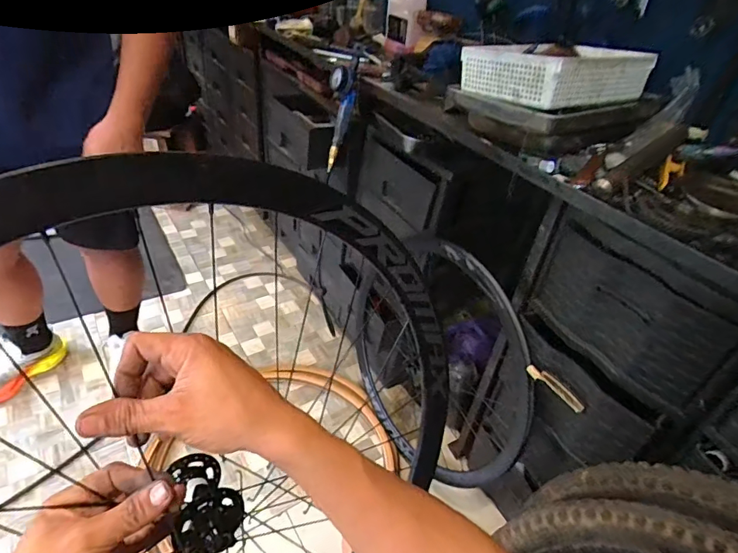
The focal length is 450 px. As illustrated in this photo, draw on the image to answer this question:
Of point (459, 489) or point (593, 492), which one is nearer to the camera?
point (593, 492)

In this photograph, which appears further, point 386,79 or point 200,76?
point 200,76

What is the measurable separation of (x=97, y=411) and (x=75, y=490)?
3.19 inches

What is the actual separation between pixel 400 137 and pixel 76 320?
47.88 inches

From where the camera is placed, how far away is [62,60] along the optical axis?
30.36 inches

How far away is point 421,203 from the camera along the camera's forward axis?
44.76 inches

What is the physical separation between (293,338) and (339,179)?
23.45 inches

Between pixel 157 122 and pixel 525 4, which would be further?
pixel 157 122

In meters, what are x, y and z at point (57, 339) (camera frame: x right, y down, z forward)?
(-0.978, 0.199, 1.403)

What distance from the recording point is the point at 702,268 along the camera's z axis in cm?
61.7

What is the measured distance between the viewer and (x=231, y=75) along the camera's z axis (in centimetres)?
211.2

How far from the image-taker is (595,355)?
79.4cm

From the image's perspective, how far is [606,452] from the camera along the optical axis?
0.80 metres

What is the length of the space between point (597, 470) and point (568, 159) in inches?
21.86

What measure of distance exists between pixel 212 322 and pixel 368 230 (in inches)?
51.81

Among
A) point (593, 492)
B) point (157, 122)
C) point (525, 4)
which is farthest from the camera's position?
point (157, 122)

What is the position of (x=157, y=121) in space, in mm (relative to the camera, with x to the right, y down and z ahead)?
(-953, -698, 2007)

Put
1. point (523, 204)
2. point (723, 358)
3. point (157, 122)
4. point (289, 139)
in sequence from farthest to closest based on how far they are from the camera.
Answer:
point (157, 122) > point (289, 139) > point (523, 204) > point (723, 358)

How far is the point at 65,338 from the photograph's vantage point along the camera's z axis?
4.801ft

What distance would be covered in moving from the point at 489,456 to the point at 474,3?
119.5cm

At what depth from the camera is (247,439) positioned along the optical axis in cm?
30.9

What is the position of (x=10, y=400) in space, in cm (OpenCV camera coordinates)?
(-102.0, 35.4, 127.2)

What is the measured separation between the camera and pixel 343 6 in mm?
1697
